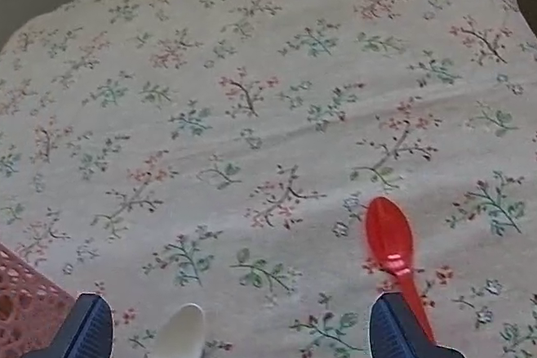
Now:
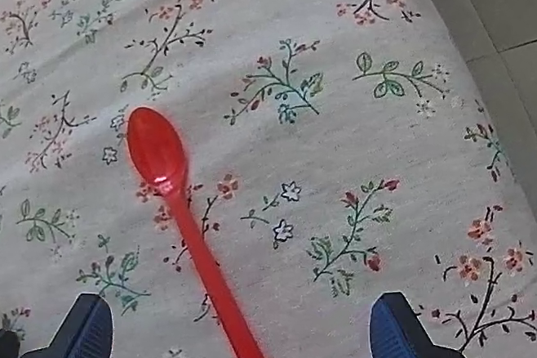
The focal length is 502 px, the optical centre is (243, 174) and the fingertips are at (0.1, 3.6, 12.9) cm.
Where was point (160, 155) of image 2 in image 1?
[394, 239]
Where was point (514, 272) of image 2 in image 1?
out of view
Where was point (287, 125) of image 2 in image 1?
[496, 236]
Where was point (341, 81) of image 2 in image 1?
out of view
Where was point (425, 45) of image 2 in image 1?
out of view
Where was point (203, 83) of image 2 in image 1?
[431, 190]
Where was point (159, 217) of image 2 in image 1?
[382, 288]
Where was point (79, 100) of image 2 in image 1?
[307, 176]
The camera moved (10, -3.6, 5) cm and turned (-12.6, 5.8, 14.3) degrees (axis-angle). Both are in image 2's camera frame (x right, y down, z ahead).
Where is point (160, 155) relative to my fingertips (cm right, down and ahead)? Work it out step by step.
Same point in image 1: (394, 239)
Lens distortion: small
Without the rotation = (394, 239) rotated by (12.6, -5.8, -14.3) degrees = (338, 97)
Parallax in x = 338 - 160 = 178 px
Pixels from centre = 338 - 243 = 95 px
Depth = (focal length * move right - pixels from centre * move ahead) / parallax = (502 * 10 - 95 * 5) / 178 = (5020 - 475) / 178 = 4545 / 178 = 25.5 cm
Right of the camera = (x - centre x) * depth / focal length = (160 - 243) * 25.5 / 502 = -4.2 cm
Down from the camera = (y - centre y) * depth / focal length = (155 - 174) * 25.5 / 502 = -1.0 cm
Offset = (right, down, depth) - fingertips = (-4.2, -1.0, 25.5) - (0.1, 3.6, 12.9) = (-4.3, -4.6, 12.6) cm
Between the fingers? no
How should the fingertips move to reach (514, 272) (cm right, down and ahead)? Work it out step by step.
Same point in image 1: out of view, so can't triangulate
Estimated depth: about 18.2 cm
Right of the camera: about 11.1 cm
Down from the camera: about 4.0 cm
Offset = (right, down, depth) - fingertips = (11.1, 4.0, 18.2) - (0.1, 3.6, 12.9) = (11.0, 0.4, 5.3) cm
Between the fingers? no
